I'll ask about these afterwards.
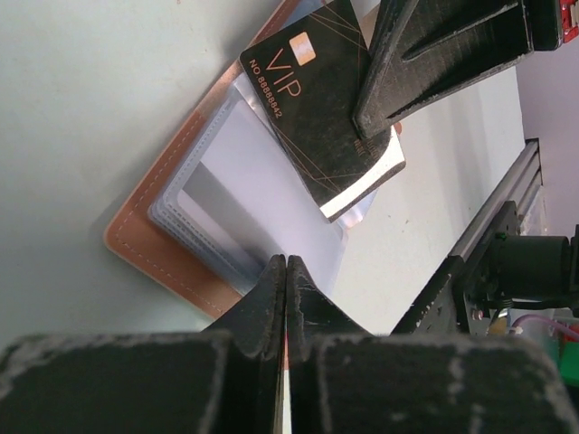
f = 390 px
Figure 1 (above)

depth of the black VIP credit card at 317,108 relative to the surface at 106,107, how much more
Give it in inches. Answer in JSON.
{"result_in": 1.9}
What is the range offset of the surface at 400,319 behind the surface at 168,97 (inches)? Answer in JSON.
{"result_in": 5.0}
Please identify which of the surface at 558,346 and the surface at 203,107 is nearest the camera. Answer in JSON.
{"result": "surface at 203,107"}
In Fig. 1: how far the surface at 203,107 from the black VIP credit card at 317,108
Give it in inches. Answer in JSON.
{"result_in": 2.0}
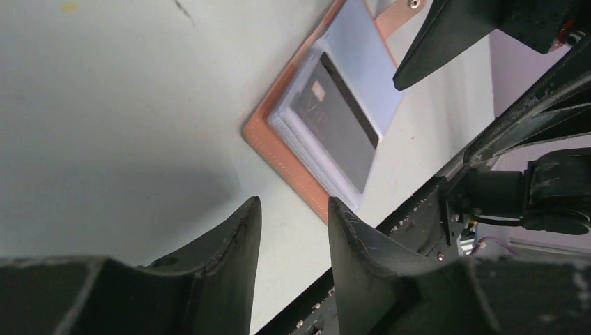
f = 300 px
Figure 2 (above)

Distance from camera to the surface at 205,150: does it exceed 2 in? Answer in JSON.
{"result": true}
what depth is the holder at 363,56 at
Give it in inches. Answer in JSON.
{"result_in": 8.7}
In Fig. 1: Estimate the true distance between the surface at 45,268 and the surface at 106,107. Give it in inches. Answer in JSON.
{"result_in": 2.0}
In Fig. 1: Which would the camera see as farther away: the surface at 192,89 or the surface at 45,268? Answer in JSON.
{"result": "surface at 192,89"}
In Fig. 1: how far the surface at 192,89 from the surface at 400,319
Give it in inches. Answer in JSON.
{"result_in": 7.9}
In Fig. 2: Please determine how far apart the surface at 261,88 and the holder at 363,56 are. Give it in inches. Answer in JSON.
{"result_in": 3.7}
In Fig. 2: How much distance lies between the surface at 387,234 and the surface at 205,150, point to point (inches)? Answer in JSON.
{"result_in": 7.5}
